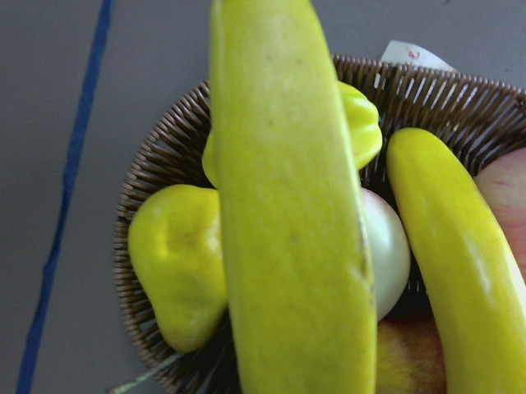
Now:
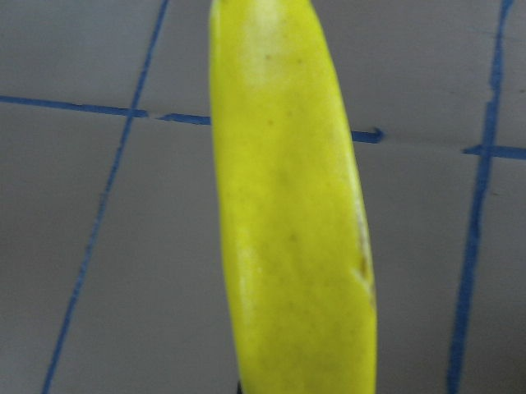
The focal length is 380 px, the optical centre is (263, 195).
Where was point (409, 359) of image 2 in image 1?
[32, 161]
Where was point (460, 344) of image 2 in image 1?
[85, 139]
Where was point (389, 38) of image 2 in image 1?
out of view
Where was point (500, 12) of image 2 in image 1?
out of view
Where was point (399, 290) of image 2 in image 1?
[25, 87]
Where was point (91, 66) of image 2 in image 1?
out of view
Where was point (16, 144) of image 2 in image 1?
out of view
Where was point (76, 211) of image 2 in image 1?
out of view
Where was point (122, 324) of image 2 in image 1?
out of view
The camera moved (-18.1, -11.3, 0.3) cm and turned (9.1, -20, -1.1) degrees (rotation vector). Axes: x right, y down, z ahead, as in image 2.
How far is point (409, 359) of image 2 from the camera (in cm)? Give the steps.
Same point in image 1: (32, 161)
Lens distortion: small
With the camera's turn undone = (32, 161) rotated by (-9.1, 20, 1.1) degrees = (188, 220)
Disparity in x = 188 - 409 = -221 px
Pixels from centre = 188 - 263 = -75 px
Depth = (focal length * move right - pixels from centre * move ahead) / disparity = (380 * (-18.1) - (-75) * 0.3) / (-221) = (-6878 - (-22.5)) / (-221) = -6855.5 / (-221) = 31.0 cm
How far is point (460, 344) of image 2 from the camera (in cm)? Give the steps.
Same point in image 1: (85, 139)
Lens distortion: small
With the camera's turn undone = (85, 139) rotated by (-9.1, 20, 1.1) degrees = (231, 201)
Disparity in x = 231 - 460 = -229 px
Pixels from centre = 231 - 263 = -32 px
Depth = (focal length * move right - pixels from centre * move ahead) / disparity = (380 * (-18.1) - (-32) * 0.3) / (-229) = (-6878 - (-9.6)) / (-229) = -6868.4 / (-229) = 30.0 cm
